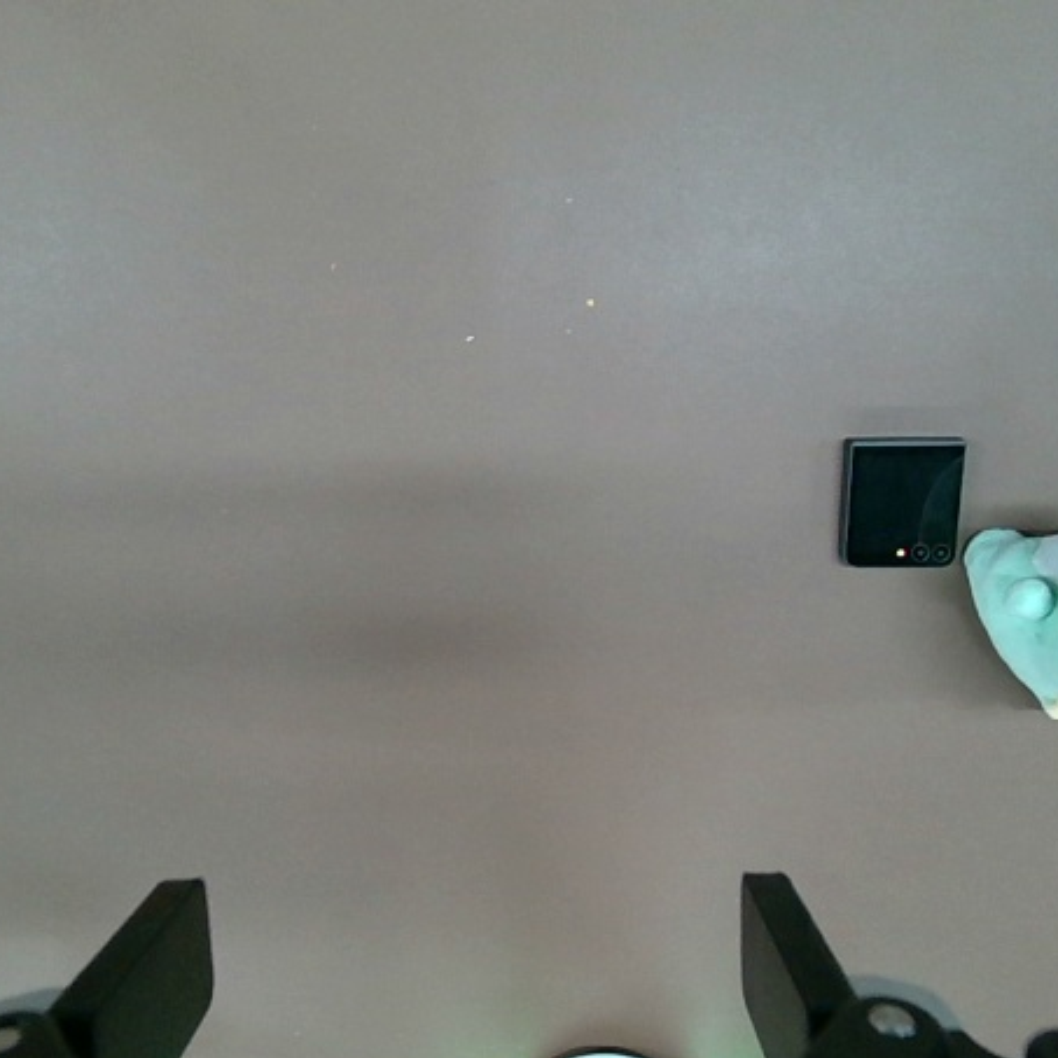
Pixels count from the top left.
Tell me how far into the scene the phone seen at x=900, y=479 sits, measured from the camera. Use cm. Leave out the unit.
58.1
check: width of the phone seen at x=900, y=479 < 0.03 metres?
No
